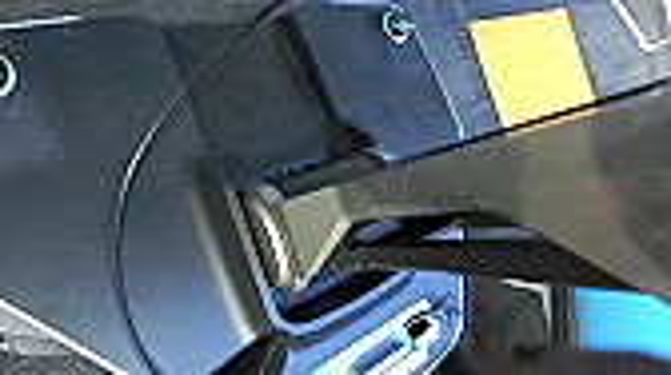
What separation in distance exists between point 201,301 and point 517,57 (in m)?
1.334

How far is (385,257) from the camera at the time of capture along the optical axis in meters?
0.260

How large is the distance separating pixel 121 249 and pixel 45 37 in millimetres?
236

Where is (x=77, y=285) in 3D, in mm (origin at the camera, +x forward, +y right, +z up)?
(329, -234, -81)

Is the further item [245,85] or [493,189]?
[245,85]

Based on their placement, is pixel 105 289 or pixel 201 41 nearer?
pixel 105 289

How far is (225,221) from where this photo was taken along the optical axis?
1.253 ft

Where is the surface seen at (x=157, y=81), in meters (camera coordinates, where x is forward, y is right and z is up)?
(0.409, -0.198, 0.133)

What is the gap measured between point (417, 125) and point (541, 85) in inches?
39.56

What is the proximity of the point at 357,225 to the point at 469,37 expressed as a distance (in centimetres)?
111.5

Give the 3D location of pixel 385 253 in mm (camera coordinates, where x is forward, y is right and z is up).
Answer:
(259, 40, -40)

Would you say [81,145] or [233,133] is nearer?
[81,145]

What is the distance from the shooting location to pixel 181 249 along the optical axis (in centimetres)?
37.3

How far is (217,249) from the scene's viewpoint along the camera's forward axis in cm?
38.2

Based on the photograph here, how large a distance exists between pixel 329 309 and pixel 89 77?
365 millimetres

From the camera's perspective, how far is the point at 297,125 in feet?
1.664

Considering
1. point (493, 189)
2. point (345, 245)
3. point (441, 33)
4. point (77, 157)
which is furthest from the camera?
point (441, 33)

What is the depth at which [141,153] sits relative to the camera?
0.378 meters

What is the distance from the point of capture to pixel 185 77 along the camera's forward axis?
46.1 cm

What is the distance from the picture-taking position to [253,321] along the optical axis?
37.6cm

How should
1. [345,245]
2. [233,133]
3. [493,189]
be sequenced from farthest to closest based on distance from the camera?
[233,133], [345,245], [493,189]

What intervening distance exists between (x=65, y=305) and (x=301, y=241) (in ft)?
0.728

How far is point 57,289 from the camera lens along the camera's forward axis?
12.66 inches
